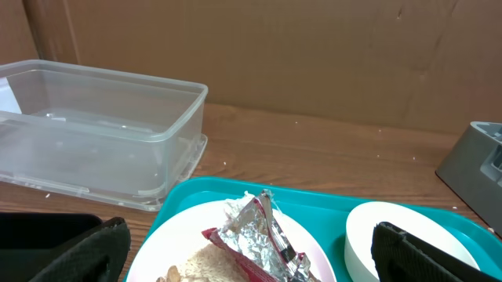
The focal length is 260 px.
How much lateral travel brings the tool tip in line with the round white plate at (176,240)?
78mm left
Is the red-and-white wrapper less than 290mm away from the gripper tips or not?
yes
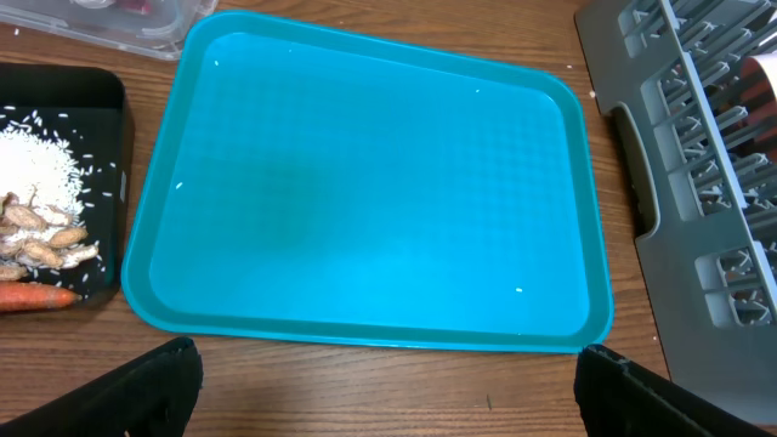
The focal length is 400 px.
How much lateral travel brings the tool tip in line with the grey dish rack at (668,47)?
275mm right
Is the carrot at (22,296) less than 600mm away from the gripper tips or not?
yes
